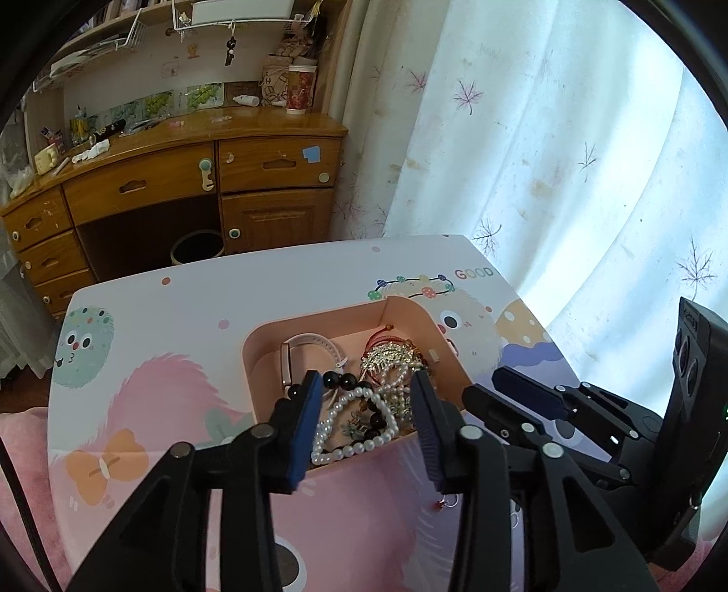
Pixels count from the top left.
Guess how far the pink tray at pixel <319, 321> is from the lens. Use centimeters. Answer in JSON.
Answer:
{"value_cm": 25.5}
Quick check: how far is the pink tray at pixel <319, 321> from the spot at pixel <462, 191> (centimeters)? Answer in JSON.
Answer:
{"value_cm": 38.7}
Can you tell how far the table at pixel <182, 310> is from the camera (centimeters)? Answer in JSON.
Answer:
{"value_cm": 26.9}
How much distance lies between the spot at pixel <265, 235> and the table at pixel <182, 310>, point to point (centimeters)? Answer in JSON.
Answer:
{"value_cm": 58.8}
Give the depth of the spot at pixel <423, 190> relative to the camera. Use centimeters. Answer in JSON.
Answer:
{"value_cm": 47.1}
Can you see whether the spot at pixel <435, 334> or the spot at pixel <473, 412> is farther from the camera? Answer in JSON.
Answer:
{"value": "spot at pixel <435, 334>"}
